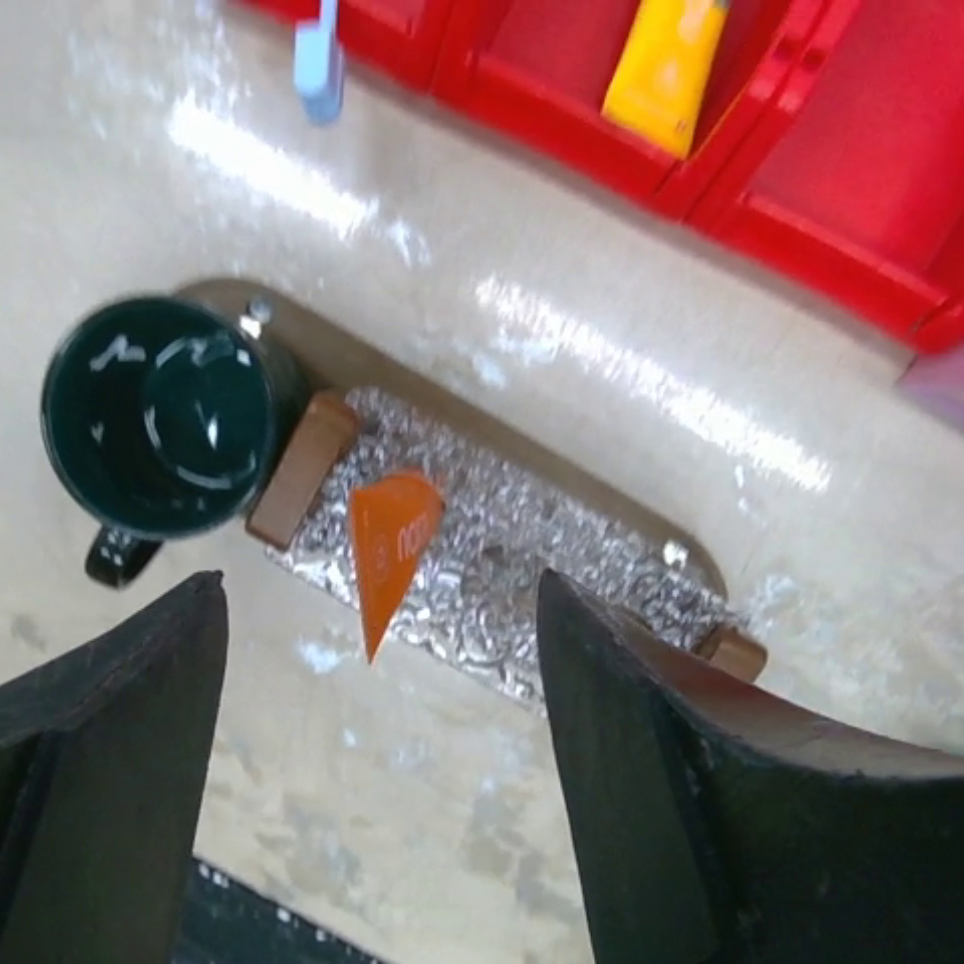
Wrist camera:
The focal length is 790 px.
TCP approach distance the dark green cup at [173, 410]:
7 in.
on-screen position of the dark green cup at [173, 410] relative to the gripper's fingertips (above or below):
Above.
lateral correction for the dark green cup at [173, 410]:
Left: 4 in.
